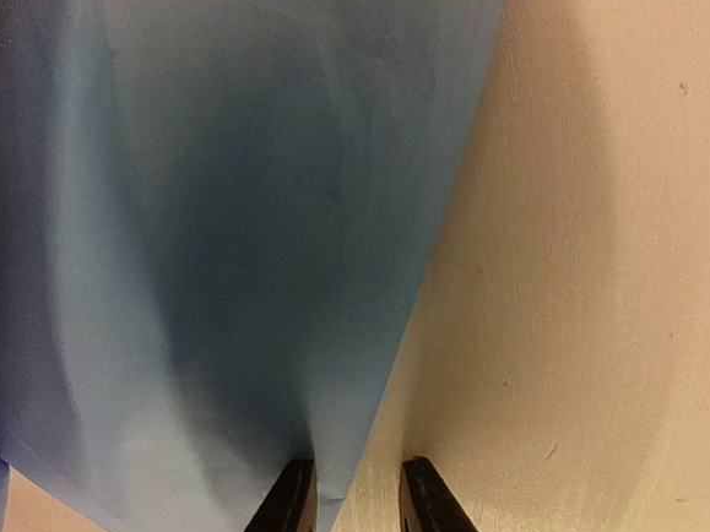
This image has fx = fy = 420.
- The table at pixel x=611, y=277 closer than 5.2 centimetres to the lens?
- No
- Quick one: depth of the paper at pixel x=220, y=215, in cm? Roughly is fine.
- About 10 centimetres
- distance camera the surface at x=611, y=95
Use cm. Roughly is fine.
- About 7 centimetres
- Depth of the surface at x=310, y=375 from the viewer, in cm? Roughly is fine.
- About 10 centimetres
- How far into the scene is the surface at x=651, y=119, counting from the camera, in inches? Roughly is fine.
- About 3 inches
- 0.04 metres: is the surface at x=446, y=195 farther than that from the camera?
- Yes
